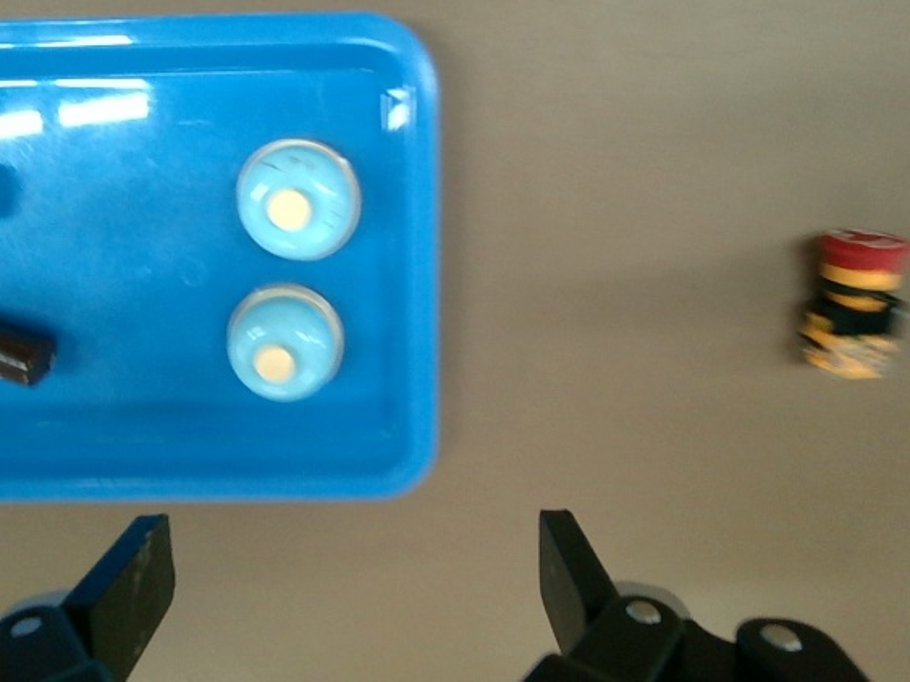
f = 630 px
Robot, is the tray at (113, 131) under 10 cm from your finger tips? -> no
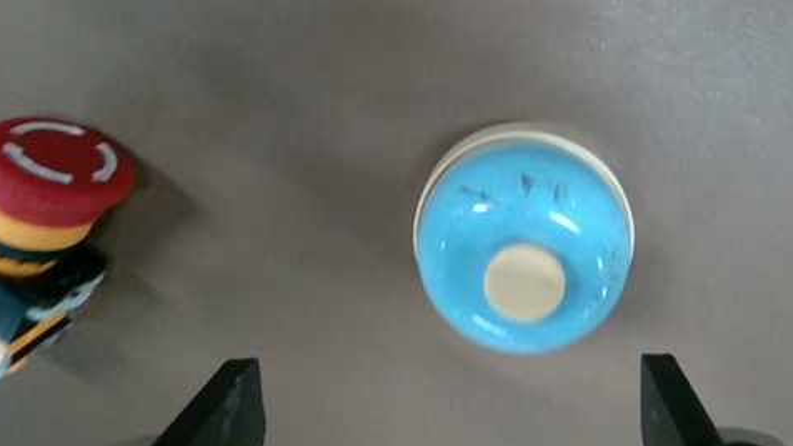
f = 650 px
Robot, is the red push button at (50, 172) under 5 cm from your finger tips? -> no
